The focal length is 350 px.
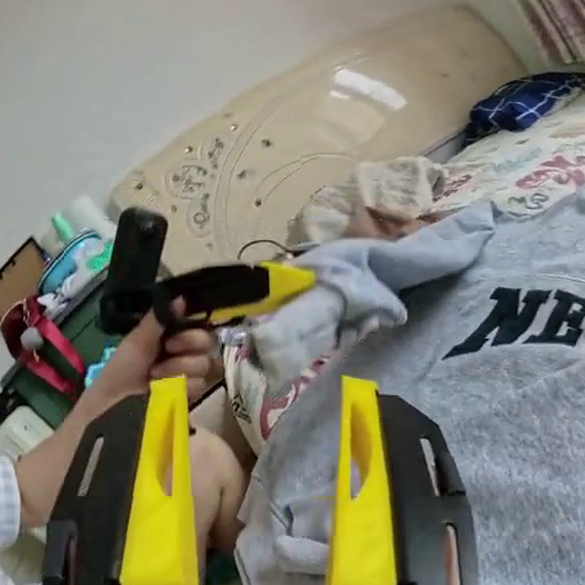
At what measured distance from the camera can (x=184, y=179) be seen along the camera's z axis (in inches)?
61.96

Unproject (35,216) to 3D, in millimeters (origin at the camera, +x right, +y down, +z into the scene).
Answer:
(-1240, -456, 1439)

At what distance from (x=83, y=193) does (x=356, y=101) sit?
1.430 metres

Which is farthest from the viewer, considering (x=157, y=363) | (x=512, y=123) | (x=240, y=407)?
(x=512, y=123)

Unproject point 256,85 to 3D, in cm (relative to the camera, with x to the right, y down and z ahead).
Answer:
(-15.5, -107.5, 167.0)

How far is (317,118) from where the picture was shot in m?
1.686

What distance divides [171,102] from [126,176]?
1.429ft

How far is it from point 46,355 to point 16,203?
91.0 cm

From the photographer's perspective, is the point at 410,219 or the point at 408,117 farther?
the point at 408,117

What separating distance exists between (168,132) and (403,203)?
1.154m

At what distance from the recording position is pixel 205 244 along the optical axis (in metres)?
1.566

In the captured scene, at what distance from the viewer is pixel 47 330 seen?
3.444 feet

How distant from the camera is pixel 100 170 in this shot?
151.2cm

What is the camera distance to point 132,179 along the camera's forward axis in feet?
5.067

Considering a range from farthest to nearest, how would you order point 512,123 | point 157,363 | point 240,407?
point 512,123
point 240,407
point 157,363

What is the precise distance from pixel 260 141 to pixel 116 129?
70.0 centimetres

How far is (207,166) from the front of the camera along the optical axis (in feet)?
5.224

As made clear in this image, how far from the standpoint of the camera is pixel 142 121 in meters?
1.549

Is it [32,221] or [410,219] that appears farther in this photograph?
[32,221]

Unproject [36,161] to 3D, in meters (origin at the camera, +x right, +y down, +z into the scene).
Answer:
(-1.232, -0.739, 1.426)

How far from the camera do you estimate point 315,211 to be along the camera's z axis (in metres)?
1.310

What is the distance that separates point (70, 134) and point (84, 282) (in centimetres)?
91.3

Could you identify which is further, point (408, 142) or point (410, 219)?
point (408, 142)
